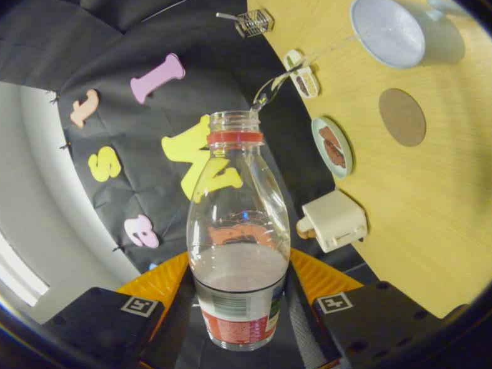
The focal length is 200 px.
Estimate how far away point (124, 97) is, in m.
0.851
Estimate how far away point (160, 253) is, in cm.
108.9
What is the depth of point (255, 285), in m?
0.091
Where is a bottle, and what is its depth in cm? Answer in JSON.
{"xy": [238, 219], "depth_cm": 9.7}
